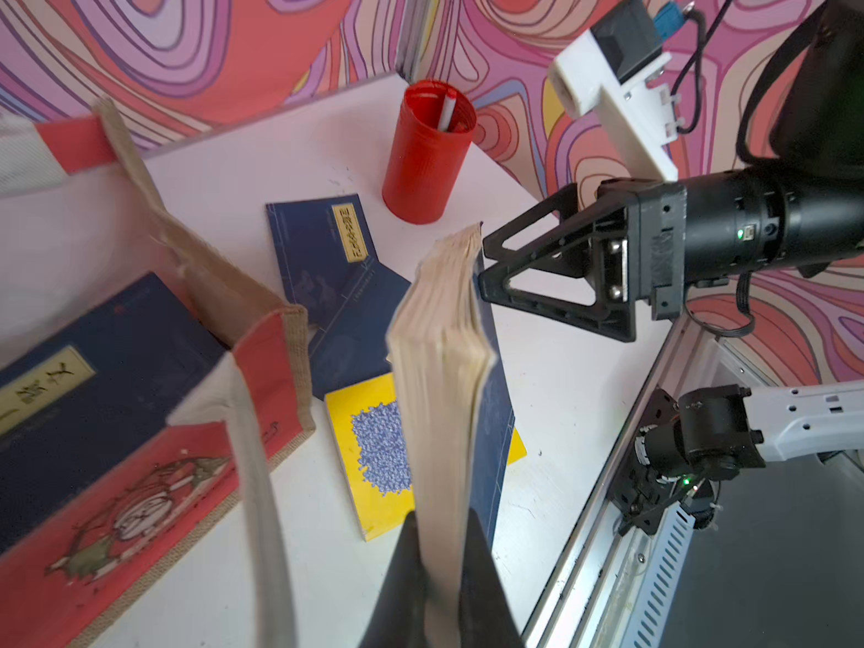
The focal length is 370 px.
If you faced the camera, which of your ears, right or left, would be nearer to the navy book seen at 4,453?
Right.
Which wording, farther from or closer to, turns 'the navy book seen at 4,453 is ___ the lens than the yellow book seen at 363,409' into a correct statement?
Closer to.
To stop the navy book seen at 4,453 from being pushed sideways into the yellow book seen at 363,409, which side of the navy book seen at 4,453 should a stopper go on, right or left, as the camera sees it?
Right.
